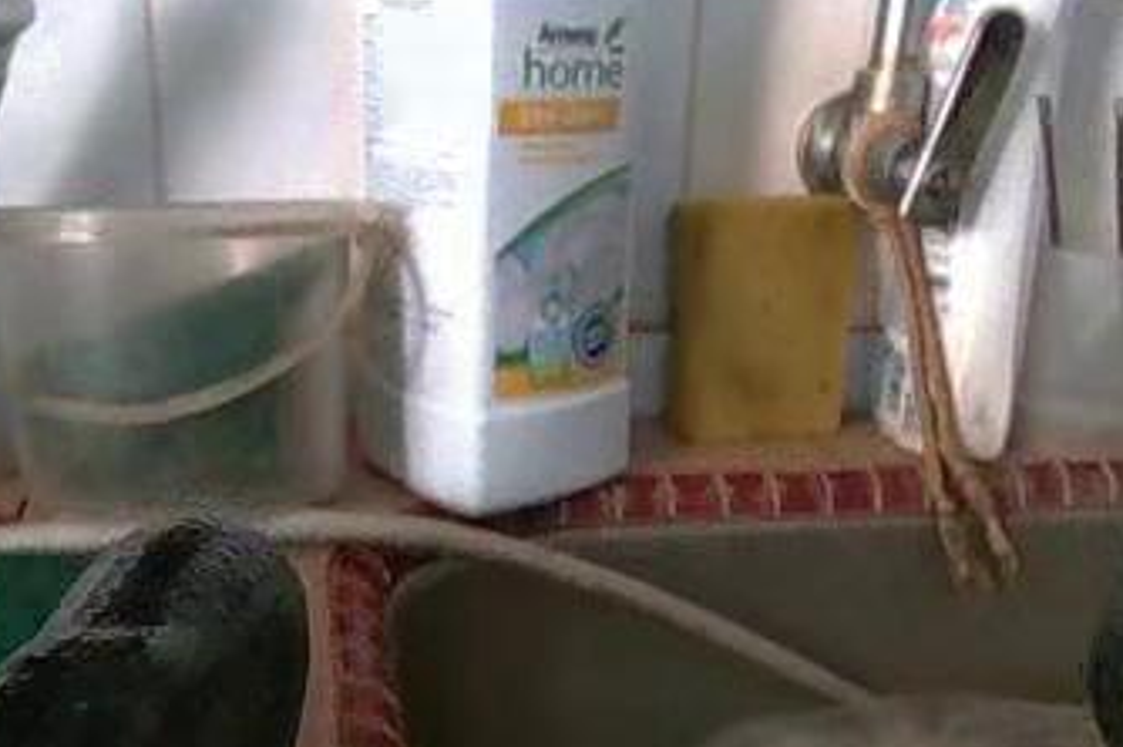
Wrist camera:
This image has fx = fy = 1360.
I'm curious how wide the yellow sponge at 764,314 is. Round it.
0.07 metres
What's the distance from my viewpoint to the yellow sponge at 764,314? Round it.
0.50 metres
